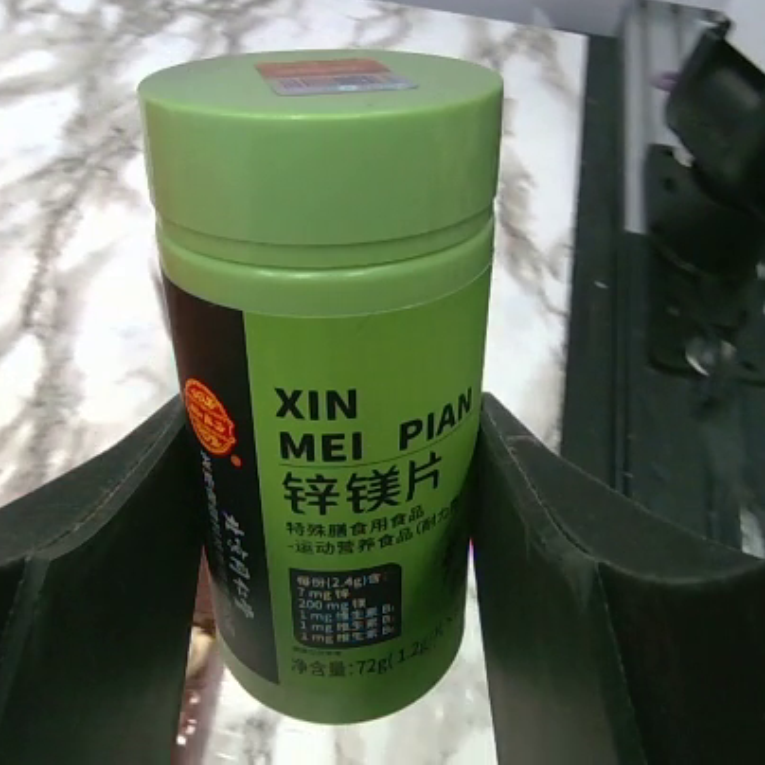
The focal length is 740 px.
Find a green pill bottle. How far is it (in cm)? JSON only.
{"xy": [322, 182], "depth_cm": 8.3}
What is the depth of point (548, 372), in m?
0.420
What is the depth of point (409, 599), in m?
0.118
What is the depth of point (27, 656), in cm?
6.8
